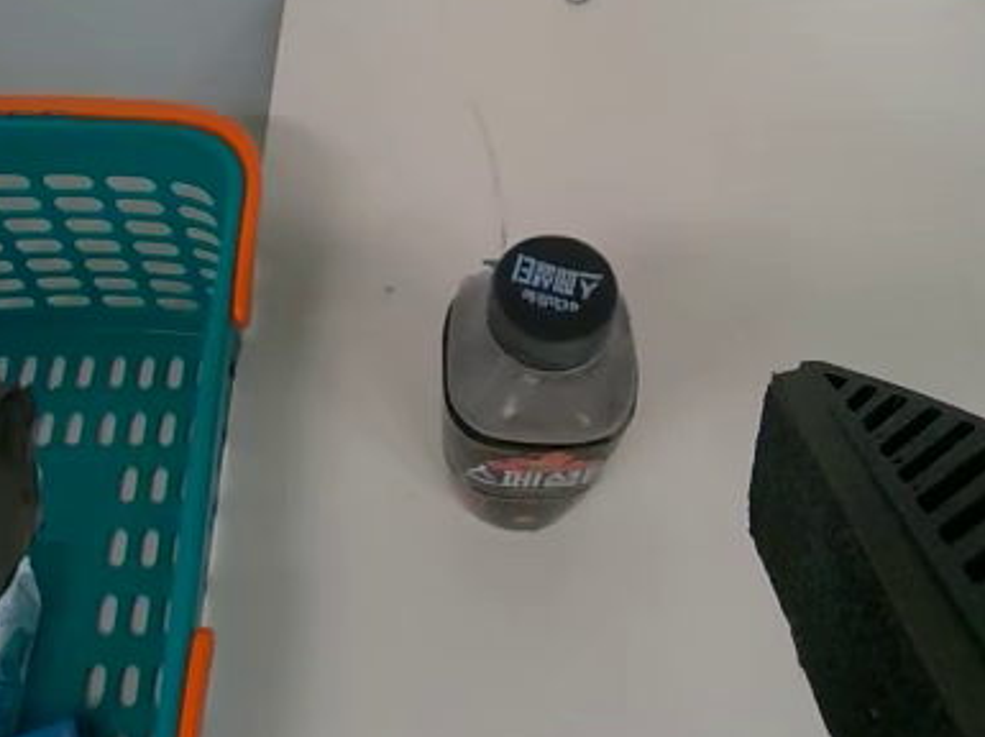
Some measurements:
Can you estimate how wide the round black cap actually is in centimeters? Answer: 3.7
